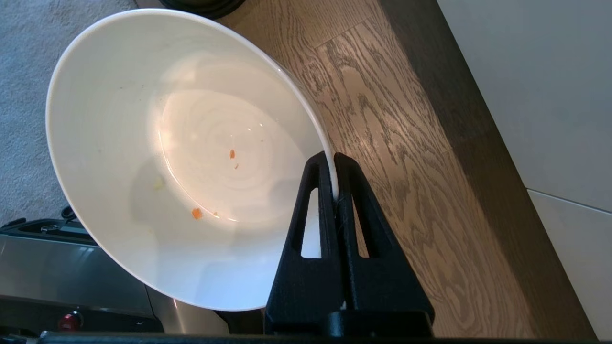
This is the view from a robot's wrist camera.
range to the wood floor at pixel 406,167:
63.4 centimetres
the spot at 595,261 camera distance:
44.1 centimetres
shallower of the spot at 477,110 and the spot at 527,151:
the spot at 527,151
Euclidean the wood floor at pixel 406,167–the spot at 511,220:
25.2 centimetres
